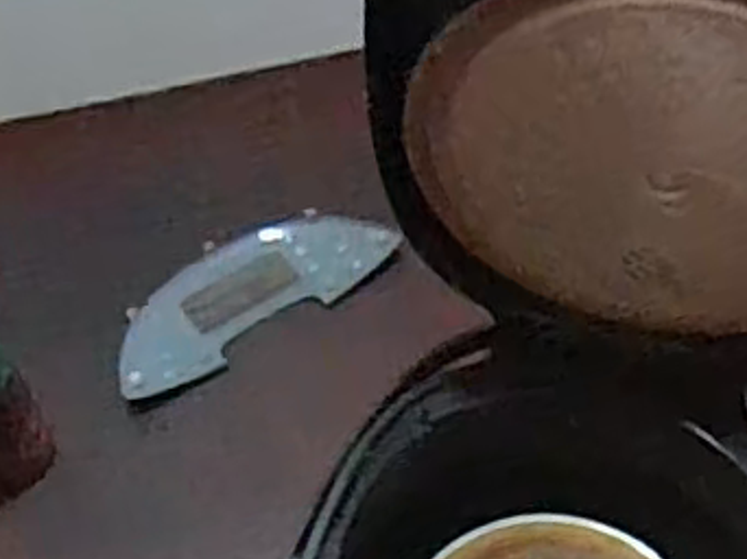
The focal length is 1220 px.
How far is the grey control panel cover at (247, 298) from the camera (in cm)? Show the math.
Opposite edges: (120, 395), (397, 232)
Actual span ≈ 22.8 cm
Span in the image = √((397 - 120)² + (395 - 232)²) = 321 px
Depth = focal length × actual span / span in the image = 1220 × 22.8 / 321 = 86.7 cm
